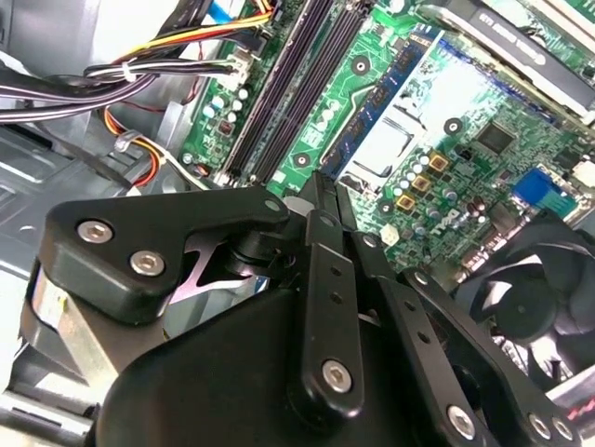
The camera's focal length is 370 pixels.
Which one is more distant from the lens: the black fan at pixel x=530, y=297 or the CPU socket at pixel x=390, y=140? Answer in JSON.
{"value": "CPU socket"}
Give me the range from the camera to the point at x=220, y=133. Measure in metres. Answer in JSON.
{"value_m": 0.262}
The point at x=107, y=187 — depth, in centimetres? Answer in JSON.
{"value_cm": 21.2}
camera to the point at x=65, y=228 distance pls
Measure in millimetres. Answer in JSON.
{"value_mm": 71}
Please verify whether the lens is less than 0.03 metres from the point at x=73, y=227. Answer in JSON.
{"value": false}
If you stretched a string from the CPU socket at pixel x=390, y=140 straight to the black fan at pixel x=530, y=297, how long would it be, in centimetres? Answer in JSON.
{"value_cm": 12.7}
